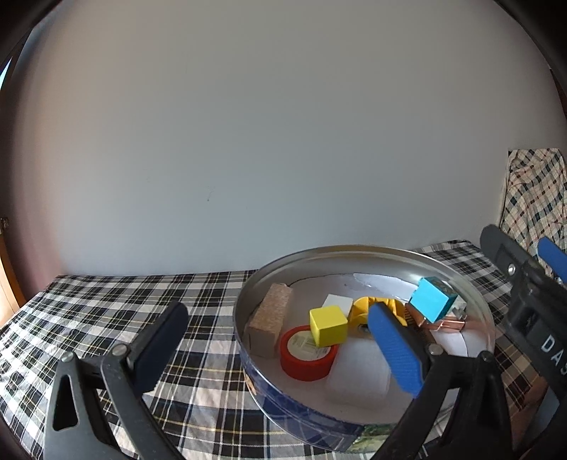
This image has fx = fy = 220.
> Moving the turquoise bear brick at pixel 434,297 horizontally to reach the yellow cube at pixel 327,321: right or left?
left
> Compared with the turquoise bear brick at pixel 434,297, is the cork block at pixel 266,323 on the right or the left in the picture?
left
> In the wrist camera image, does the turquoise bear brick at pixel 434,297 need to be moved right or left to be at the red tape roll?
left
> In terms of width, is the cork block at pixel 266,323 larger than 70 millimetres?
no
